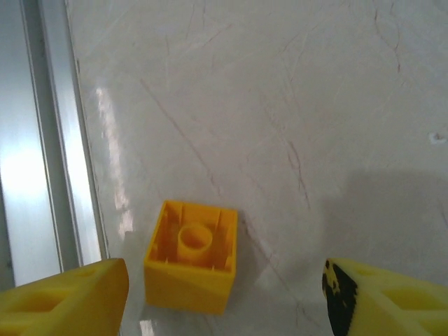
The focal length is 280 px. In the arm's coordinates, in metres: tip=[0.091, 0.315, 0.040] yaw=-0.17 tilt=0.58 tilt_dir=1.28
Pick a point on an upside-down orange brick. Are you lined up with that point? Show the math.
Upside-down orange brick: at (190, 266)
Spot straight below the gripper: (224, 269)
Error right in the picture ~ -0.012 m
Error up in the picture ~ 0.000 m
Picture right, in the arm's axes = (cos(yaw), sin(yaw)) = (cos(-0.17), sin(-0.17)) = (0.986, -0.169)
Picture up, in the arm's axes = (-sin(yaw), cos(yaw)) = (0.169, 0.986)
Move = error right * picture right + error up * picture up = -0.012 * (0.986, -0.169) + 0.000 * (0.169, 0.986) = (-0.012, 0.002) m
Goal = tip + move = (0.091, 0.315) + (-0.012, 0.002) = (0.079, 0.317) m
Distance to move = sqrt((-0.012)**2 + 0.002**2) = 0.012 m
Lined up (within 0.02 m)? 0.012 < 0.02, so yes
